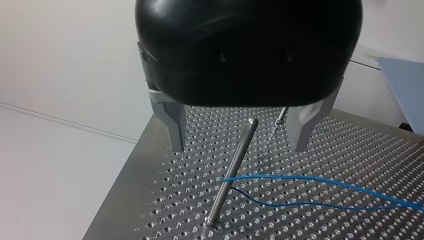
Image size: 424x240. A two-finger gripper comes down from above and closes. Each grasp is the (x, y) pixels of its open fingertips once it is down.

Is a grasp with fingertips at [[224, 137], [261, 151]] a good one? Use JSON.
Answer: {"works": true}

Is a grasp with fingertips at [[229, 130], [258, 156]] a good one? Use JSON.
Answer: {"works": true}

